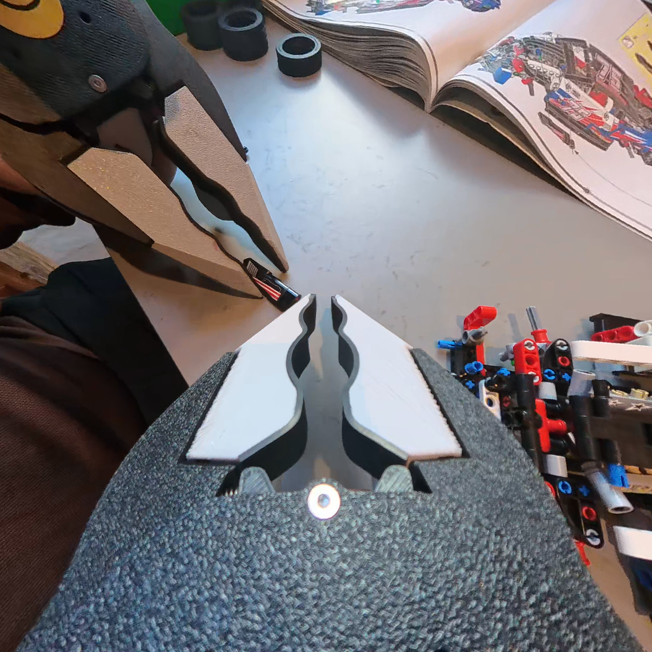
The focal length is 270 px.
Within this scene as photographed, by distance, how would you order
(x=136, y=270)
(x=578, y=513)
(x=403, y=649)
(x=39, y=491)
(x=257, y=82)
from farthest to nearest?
(x=257, y=82)
(x=136, y=270)
(x=39, y=491)
(x=578, y=513)
(x=403, y=649)

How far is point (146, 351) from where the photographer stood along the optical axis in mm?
263

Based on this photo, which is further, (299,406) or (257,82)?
(257,82)

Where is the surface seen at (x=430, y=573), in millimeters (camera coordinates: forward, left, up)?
(43, -16, -39)

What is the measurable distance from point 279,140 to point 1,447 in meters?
0.268

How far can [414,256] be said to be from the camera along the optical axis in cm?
19.0

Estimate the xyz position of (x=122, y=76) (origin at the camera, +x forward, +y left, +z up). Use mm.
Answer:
(117, 86, 106)

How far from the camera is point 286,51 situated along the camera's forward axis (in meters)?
0.268

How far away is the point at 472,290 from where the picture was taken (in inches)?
7.08

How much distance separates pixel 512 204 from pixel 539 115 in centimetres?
6.9

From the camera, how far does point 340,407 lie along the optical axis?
0.155 m

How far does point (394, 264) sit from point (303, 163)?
4.57 inches

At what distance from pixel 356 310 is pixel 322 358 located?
0.055m

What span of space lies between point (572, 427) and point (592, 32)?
0.323m

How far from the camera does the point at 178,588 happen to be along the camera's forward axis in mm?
41

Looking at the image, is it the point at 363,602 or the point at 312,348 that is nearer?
the point at 363,602

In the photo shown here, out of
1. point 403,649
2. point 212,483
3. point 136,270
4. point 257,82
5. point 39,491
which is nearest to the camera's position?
point 403,649

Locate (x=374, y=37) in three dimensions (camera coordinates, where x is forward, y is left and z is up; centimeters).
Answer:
(23.4, -4.2, 24.5)

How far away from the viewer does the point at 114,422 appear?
8.01 inches

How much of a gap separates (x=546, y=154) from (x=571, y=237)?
66mm

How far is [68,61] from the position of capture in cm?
10.8

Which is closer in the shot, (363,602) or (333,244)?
(363,602)

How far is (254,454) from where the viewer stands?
64 mm
